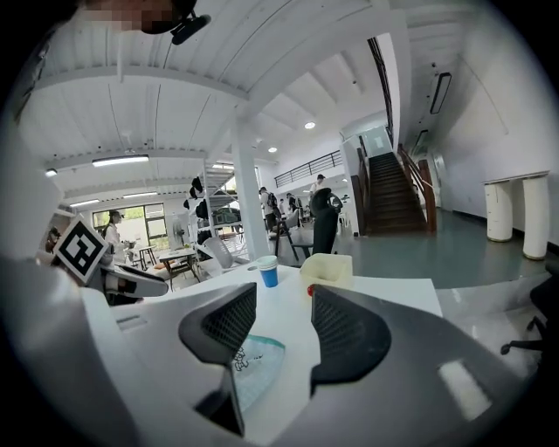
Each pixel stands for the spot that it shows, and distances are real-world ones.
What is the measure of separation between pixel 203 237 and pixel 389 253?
8.665 feet

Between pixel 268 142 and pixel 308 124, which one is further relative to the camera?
pixel 268 142

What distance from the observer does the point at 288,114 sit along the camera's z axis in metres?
5.29

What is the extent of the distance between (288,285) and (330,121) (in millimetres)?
7693

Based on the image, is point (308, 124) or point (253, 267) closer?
point (253, 267)

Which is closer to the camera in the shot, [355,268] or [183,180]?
[355,268]

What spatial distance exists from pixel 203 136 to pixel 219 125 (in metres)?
0.48

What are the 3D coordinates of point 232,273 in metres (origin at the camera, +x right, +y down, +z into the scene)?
(-0.250, 0.267, 0.603)

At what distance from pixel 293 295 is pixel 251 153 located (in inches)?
78.63

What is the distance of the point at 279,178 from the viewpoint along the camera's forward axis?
24.912ft

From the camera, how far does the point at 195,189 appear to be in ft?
6.73

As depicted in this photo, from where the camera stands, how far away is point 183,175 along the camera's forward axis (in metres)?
3.60

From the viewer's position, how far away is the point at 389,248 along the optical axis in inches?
63.67

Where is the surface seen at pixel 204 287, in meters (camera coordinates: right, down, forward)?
(-0.332, 0.288, 0.475)

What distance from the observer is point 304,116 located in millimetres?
5548

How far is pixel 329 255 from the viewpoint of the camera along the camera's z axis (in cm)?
36.3

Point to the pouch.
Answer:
(252, 367)

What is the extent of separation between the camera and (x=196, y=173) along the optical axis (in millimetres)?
3735
